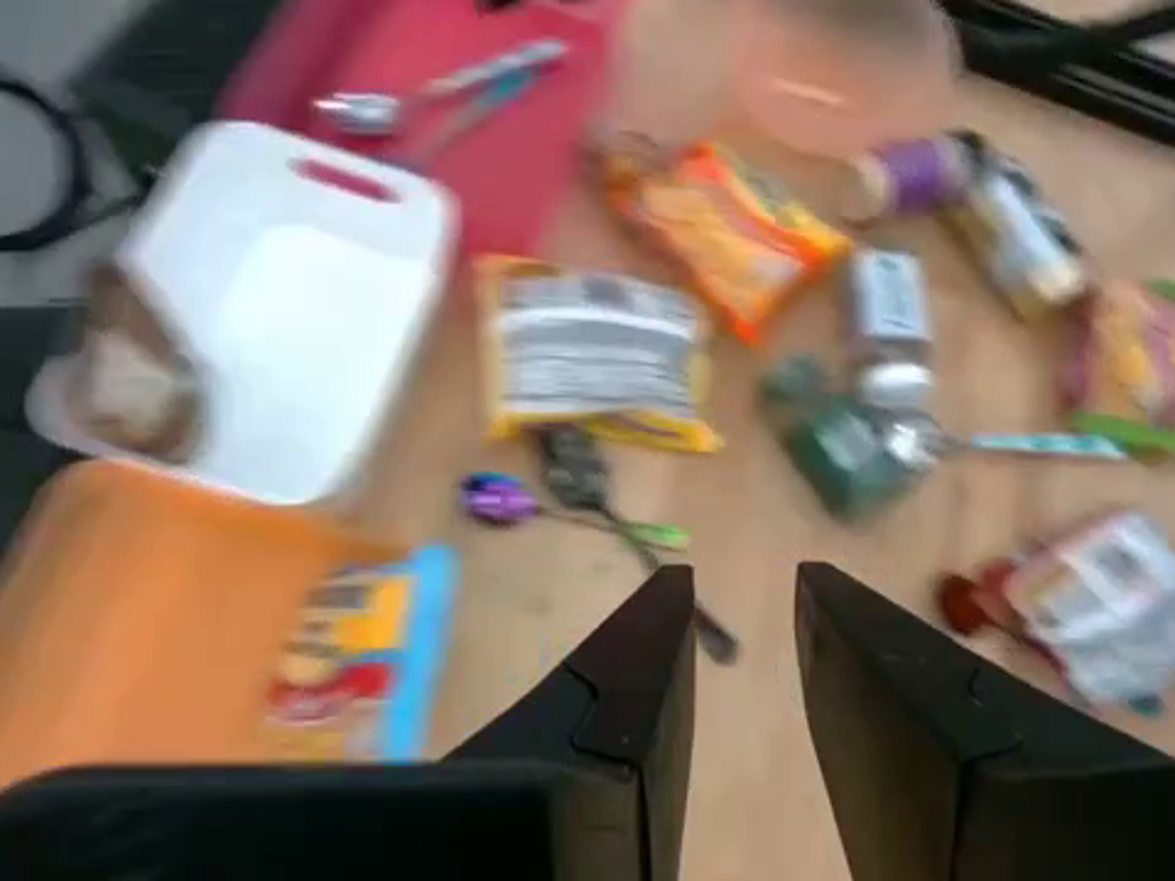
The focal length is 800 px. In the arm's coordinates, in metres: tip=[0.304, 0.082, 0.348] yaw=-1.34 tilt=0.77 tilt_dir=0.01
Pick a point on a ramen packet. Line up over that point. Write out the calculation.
Ramen packet: at (746, 241)
Going straight down, the gripper lands at: (550, 737)
Error right in the image ≈ 0.108 m
Error up in the image ≈ 0.304 m
Image right, in the arm's axes = (cos(yaw), sin(yaw)) = (cos(-1.34), sin(-1.34)) = (0.229, -0.973)
Image up, in the arm's axes = (-sin(yaw), cos(yaw)) = (0.973, 0.229)
Move = error right · image right + error up · image up = 0.108 · (0.229, -0.973) + 0.304 · (0.973, 0.229) = (0.321, -0.035) m
Target = tip + move = (0.304, 0.082) + (0.321, -0.035) = (0.625, 0.047) m
Distance to move = √(0.321² + (-0.035)²) = 0.323 m
Lined up already (within 0.02 m)? 0.323 ≥ 0.02, so no
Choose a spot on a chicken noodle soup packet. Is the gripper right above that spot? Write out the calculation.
Chicken noodle soup packet: at (594, 334)
Going straight down, the gripper lands at: (550, 737)
Error right in the image ≈ 0.009 m
Error up in the image ≈ 0.215 m
Image right, in the arm's axes = (cos(yaw), sin(yaw)) = (cos(-1.34), sin(-1.34)) = (0.229, -0.973)
Image up, in the arm's axes = (-sin(yaw), cos(yaw)) = (0.973, 0.229)
Move = error right · image right + error up · image up = 0.009 · (0.229, -0.973) + 0.215 · (0.973, 0.229) = (0.211, 0.040) m
Target = tip + move = (0.304, 0.082) + (0.211, 0.040) = (0.515, 0.122) m
Distance to move = √(0.211² + 0.040²) = 0.215 m
Lined up (within 0.02 m)? 0.215 ≥ 0.02, so no
